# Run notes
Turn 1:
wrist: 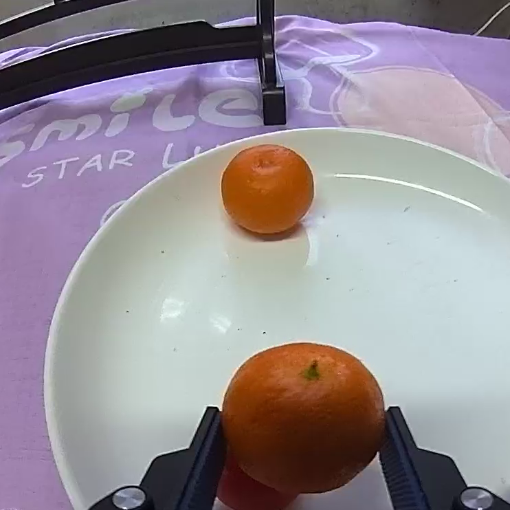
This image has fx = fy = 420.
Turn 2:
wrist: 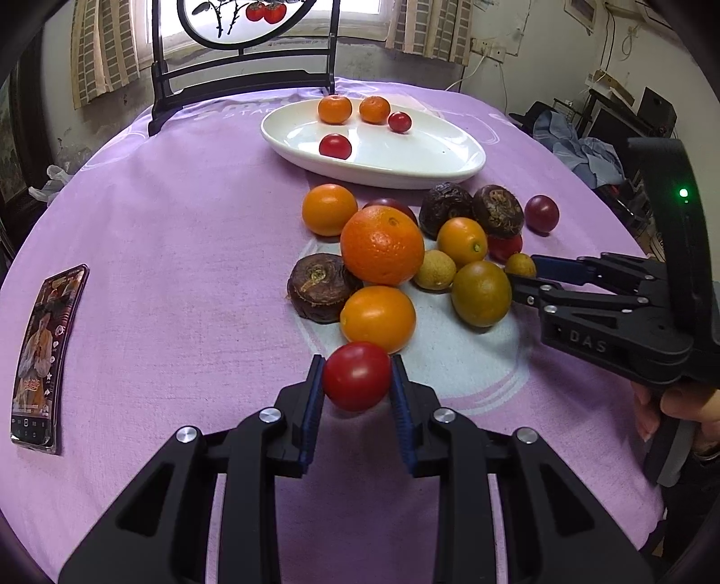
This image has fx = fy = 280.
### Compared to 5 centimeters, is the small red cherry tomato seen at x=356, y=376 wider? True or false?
false

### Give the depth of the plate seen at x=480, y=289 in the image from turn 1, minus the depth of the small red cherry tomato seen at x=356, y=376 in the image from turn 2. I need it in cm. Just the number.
9.8

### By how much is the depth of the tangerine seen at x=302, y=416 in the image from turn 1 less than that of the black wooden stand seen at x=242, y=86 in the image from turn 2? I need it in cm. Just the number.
28.8

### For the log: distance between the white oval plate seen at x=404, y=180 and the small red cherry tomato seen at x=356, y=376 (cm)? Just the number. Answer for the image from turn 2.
16.3

